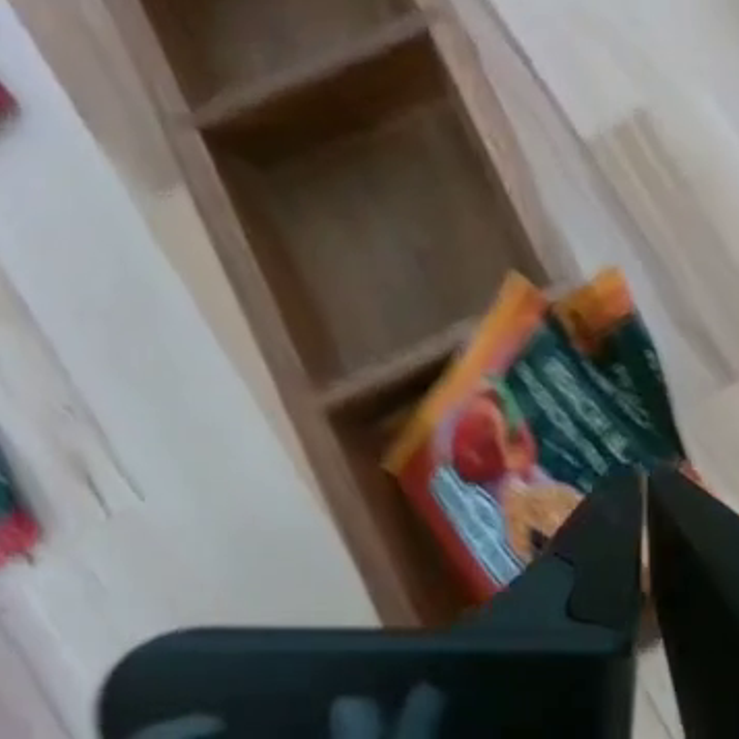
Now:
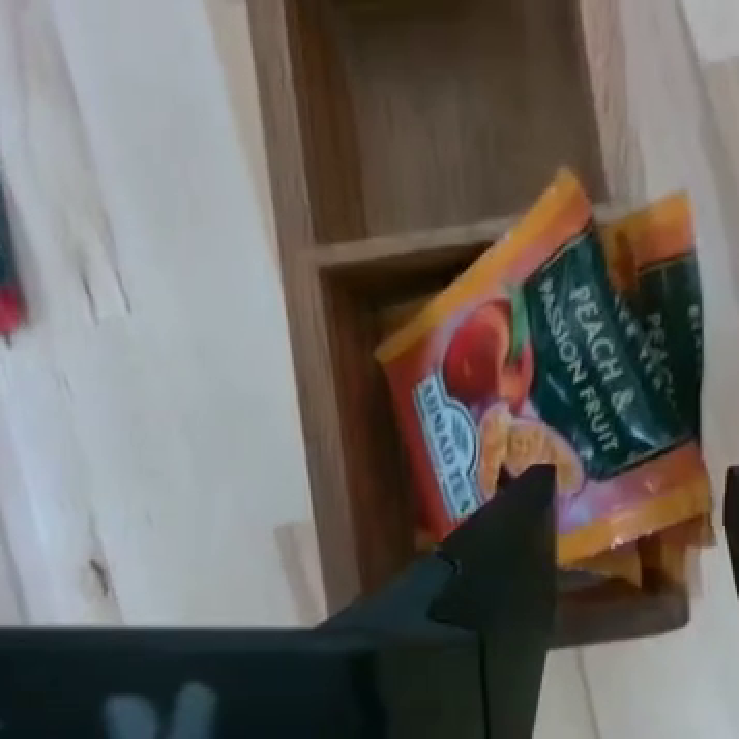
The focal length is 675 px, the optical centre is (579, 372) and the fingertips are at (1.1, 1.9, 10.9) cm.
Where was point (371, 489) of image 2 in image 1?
[416, 577]
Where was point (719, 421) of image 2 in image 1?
[695, 434]
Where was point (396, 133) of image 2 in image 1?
[343, 272]
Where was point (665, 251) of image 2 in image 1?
[613, 315]
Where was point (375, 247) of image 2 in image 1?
[366, 378]
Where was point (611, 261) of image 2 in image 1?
[571, 335]
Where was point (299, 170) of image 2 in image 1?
[282, 335]
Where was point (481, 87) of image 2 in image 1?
[408, 214]
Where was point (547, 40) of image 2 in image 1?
[452, 158]
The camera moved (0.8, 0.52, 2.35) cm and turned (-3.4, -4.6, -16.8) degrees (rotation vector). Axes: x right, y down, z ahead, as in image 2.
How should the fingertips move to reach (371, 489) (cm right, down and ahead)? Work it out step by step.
In image 1: (416, 577)
Lens distortion: small
Corrected for the turn = (416, 577) rotated by (3.4, 4.6, 16.8) degrees = (429, 485)
Shift in x = 429 − 371 = 58 px
Pixels from centre = 429 − 579 = -150 px
Depth = (focal length × move right − pixels from centre × move ahead) ÷ shift = (675 × 0.8 − (-150) × 2.35) ÷ 58 = (540 − (-352.5)) ÷ 58 = 892.5 ÷ 58 = 15.4 cm
Right of the camera = (x − centre x) × depth ÷ focal length = (371 − 579) × 15.4 ÷ 675 = -4.7 cm
Down from the camera = (y − centre y) × depth ÷ focal length = (489 − 372) × 15.4 ÷ 675 = 2.7 cm
From the fingertips = (right, down, depth) − fingertips = (-4.7, 2.7, 15.4) − (1.1, 1.9, 10.9) = (-5.8, 0.8, 4.5) cm
Is that point where the fingertips would close? no
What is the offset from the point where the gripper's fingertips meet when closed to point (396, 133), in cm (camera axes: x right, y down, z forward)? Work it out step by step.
In image 1: (343, 272)
Lens distortion: small
Corrected for the turn = (343, 272) rotated by (3.4, 4.6, 16.8) degrees = (443, 178)
Shift in x = 443 − 396 = 47 px
Pixels from centre = 443 − 579 = -136 px
Depth = (focal length × move right − pixels from centre × move ahead) ÷ shift = (675 × 0.8 − (-136) × 2.35) ÷ 47 = (540 − (-319.6)) ÷ 47 = 859.6 ÷ 47 = 18.3 cm
Right of the camera = (x − centre x) × depth ÷ focal length = (396 − 579) × 18.3 ÷ 675 = -5.0 cm
Down from the camera = (y − centre y) × depth ÷ focal length = (133 − 372) × 18.3 ÷ 675 = -6.5 cm
From the fingertips = (right, down, depth) − fingertips = (-5.0, -6.5, 18.3) − (1.1, 1.9, 10.9) = (-6.1, -8.4, 7.4) cm
Is that point where the fingertips would close? no
